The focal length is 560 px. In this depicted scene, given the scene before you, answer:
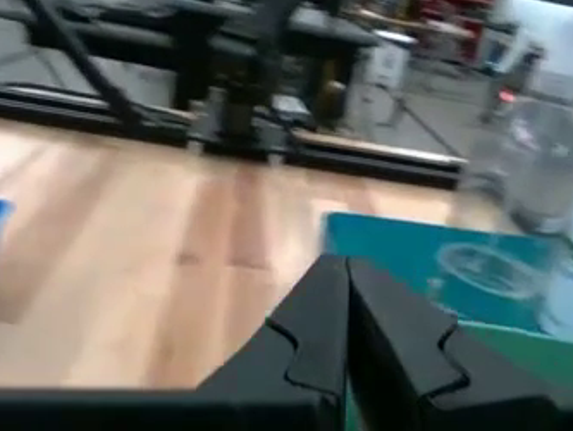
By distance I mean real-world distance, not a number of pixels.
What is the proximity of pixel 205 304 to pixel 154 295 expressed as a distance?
39mm

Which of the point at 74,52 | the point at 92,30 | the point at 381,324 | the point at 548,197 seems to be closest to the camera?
the point at 381,324

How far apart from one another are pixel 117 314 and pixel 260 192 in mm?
291

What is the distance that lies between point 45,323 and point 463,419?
37.1 cm

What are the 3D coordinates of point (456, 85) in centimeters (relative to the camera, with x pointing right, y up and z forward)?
(167.8, 128.2, 543.5)

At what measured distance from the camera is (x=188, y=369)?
0.362 metres

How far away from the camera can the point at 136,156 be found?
68.6 centimetres

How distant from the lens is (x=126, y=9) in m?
1.200

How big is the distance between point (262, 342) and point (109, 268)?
0.404 m

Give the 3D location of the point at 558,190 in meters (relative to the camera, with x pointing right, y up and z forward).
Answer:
(0.190, 0.018, 0.388)

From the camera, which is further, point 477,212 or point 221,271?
point 221,271

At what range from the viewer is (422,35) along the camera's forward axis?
16.705ft

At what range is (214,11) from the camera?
1.094 meters

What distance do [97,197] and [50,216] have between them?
60 millimetres

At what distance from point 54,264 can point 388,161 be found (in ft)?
1.715

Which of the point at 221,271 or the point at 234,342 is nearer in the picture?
the point at 234,342

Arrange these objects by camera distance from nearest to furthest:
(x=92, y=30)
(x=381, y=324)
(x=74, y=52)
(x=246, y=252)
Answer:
(x=381, y=324) < (x=246, y=252) < (x=74, y=52) < (x=92, y=30)

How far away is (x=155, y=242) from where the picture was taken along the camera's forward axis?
0.503 metres

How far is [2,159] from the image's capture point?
60.1cm

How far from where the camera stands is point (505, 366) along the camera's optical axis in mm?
65

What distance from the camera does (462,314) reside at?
1.404ft

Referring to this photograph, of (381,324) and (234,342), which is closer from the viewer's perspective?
(381,324)

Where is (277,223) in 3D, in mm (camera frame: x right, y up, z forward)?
(-9, -7, 586)
